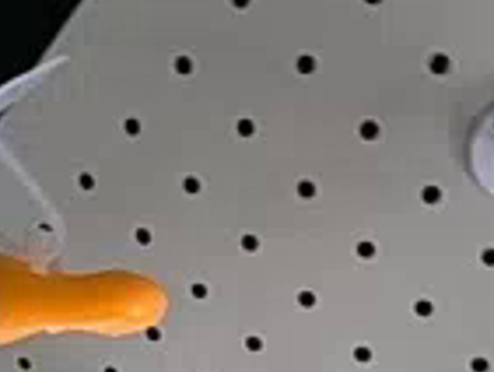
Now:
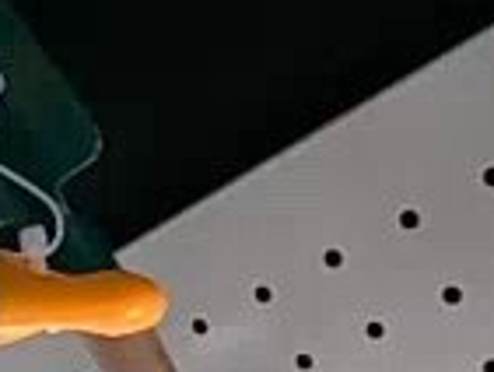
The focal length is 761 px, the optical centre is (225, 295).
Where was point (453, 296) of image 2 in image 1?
[149, 237]
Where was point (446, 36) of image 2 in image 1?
[60, 19]
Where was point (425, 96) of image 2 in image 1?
[56, 74]
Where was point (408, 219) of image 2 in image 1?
[89, 181]
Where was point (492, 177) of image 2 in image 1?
[135, 127]
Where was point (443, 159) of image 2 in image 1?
[90, 123]
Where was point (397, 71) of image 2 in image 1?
[37, 59]
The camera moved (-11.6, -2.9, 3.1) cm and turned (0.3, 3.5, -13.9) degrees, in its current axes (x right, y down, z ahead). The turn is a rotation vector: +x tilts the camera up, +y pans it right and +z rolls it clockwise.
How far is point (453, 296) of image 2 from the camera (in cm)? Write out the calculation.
In image 1: (149, 237)
Lens distortion: small
With the camera's turn undone = (149, 237) rotated by (-0.3, -3.5, 13.9) degrees = (118, 218)
Shift in x = 118 - 453 = -335 px
Pixels from centre = 118 - 225 = -107 px
Depth = (focal length * move right - pixels from centre * move ahead) / shift = (761 * (-11.6) - (-107) * 3.1) / (-335) = (-8827.6 - (-331.7)) / (-335) = -8495.9 / (-335) = 25.4 cm
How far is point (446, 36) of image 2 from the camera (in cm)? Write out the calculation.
In image 1: (60, 19)
Lens distortion: small
With the camera's turn undone = (60, 19) rotated by (-0.3, -3.5, 13.9) degrees = (83, -17)
Shift in x = 83 - 446 = -363 px
Pixels from centre = 83 - 225 = -142 px
Depth = (focal length * move right - pixels from centre * move ahead) / shift = (761 * (-11.6) - (-142) * 3.1) / (-363) = (-8827.6 - (-440.2)) / (-363) = -8387.4 / (-363) = 23.1 cm
